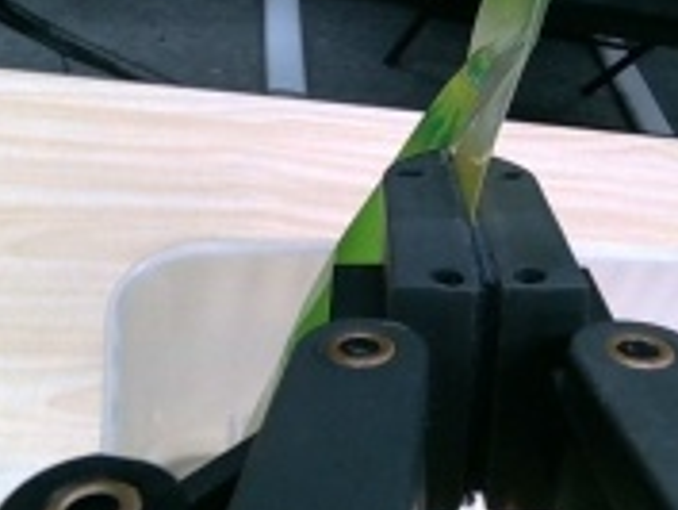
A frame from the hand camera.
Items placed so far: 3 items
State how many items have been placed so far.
3 items
Of the tray at <158, 339> and the surface at <296, 393>, which one is farther from the camera?
the tray at <158, 339>
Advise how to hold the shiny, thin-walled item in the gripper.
Grip it gently but securely.
Q: distance between the tray at <158, 339> and the surface at <607, 231>?
around 0.253 m
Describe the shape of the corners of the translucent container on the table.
The container's visible corner is rounded.
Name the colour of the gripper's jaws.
The gripper's jaws are black.
